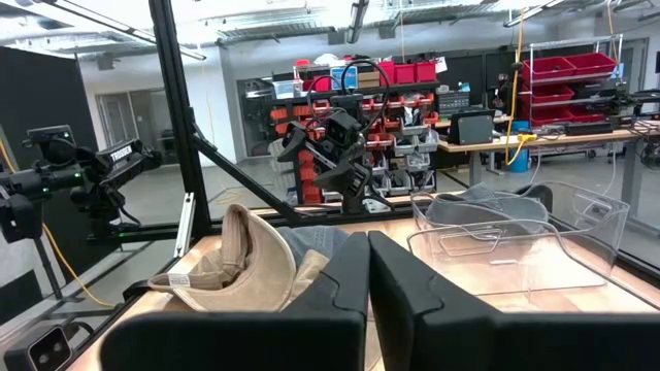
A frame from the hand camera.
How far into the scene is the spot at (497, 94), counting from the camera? ~4.63 metres
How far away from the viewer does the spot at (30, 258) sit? ~2.18 metres
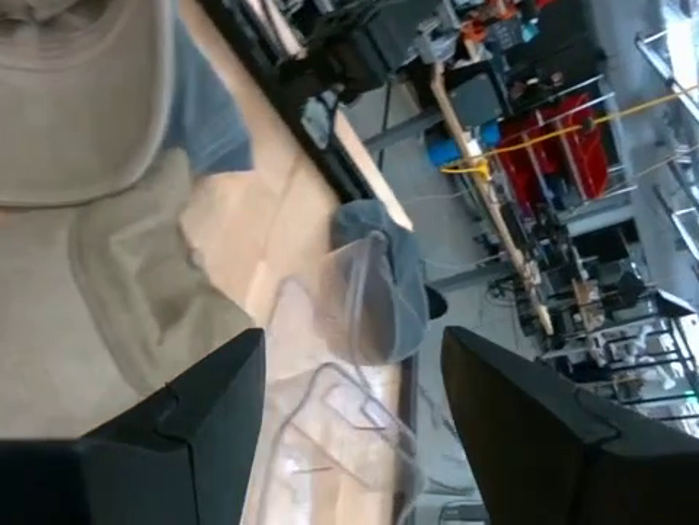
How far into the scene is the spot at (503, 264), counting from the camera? ~2.97 metres
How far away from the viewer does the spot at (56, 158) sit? ~0.26 metres
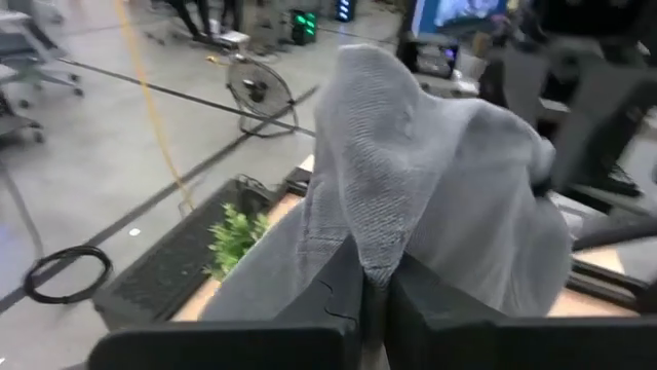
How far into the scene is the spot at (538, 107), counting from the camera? ~0.16 metres
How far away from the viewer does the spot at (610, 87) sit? ~0.15 metres
